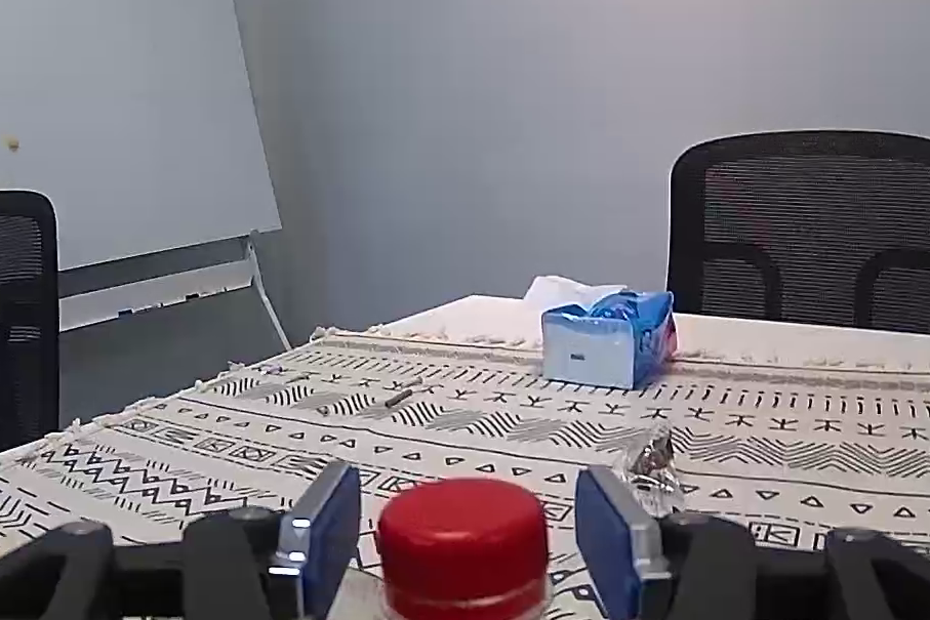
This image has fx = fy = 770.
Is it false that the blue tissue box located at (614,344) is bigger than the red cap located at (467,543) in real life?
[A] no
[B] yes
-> A
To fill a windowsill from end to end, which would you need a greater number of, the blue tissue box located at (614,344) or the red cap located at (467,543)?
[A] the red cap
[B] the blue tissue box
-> A
